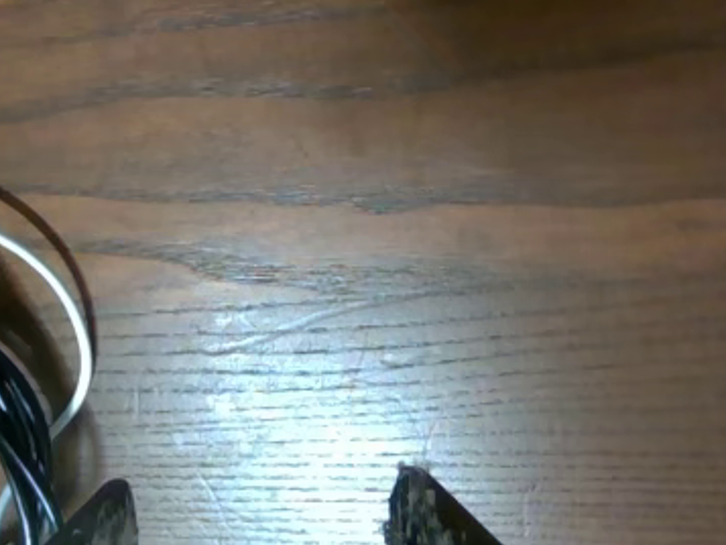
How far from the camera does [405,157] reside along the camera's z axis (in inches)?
6.07

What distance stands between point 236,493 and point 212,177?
0.091 meters

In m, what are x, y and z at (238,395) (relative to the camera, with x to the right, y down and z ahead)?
(-0.034, 0.033, 0.175)

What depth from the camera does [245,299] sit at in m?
0.167

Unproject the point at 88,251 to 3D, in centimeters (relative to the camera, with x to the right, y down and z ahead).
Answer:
(-7.2, -0.6, 16.4)

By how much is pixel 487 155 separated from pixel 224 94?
61 millimetres

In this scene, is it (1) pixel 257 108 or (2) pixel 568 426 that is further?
(2) pixel 568 426

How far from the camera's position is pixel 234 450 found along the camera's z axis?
181 millimetres

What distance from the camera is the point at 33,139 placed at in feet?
0.511

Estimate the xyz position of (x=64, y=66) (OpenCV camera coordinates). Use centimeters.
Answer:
(-7.1, -5.0, 15.0)

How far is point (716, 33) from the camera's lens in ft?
0.475

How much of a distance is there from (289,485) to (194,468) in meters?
0.028

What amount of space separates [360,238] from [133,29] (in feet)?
0.236

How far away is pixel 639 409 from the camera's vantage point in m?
0.171

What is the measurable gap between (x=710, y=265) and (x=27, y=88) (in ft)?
0.535

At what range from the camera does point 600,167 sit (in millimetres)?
153

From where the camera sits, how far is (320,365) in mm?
171

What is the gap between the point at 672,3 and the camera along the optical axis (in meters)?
0.143
